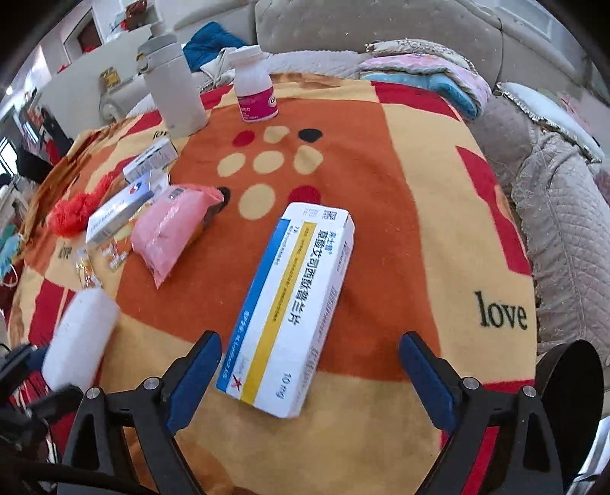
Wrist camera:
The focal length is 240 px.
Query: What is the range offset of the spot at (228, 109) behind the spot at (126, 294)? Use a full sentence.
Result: The extra depth of the spot at (228, 109) over the spot at (126, 294) is 13cm.
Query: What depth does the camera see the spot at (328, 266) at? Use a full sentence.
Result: Looking through the camera, the spot at (328, 266) is about 13cm away.
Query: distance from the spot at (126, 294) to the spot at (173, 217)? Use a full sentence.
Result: The segment joining the spot at (126, 294) and the spot at (173, 217) has a length of 8cm.
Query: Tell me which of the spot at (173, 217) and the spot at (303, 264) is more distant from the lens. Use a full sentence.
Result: Comparing how far the spot at (173, 217) and the spot at (303, 264) are from the camera, the farther is the spot at (173, 217).
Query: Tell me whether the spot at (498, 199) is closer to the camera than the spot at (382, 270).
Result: No.
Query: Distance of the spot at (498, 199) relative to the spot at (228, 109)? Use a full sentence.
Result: The actual distance between the spot at (228, 109) and the spot at (498, 199) is close to 38cm.
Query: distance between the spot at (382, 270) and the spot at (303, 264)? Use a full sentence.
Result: The vector from the spot at (382, 270) to the spot at (303, 264) has a length of 5cm.
